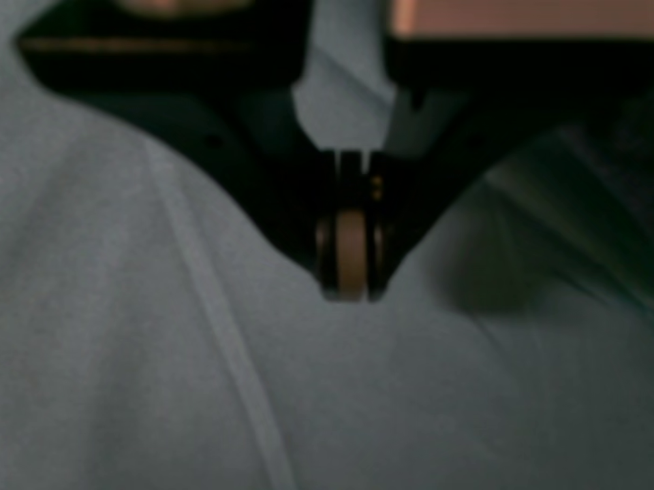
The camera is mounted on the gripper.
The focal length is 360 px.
Please verify whether the lens is less than 30 cm from the spot at pixel (512, 384). Yes or no?

Yes.

What is the depth value of the spot at pixel (349, 222)? [centimeters] Leave out the unit.

8.8

which is deeper the spot at pixel (208, 318) or the spot at pixel (632, 438)

spot at pixel (632, 438)

The spot at pixel (512, 384) and the spot at pixel (349, 222): distance? [centimeters] Leave out the unit.

15.7

what is distance of the spot at pixel (212, 254) to the camera
[centimeters] Leave out the unit.

16.6

What's the range from the camera to the spot at pixel (86, 154)? [centimeters] Leave out the unit.

15.6

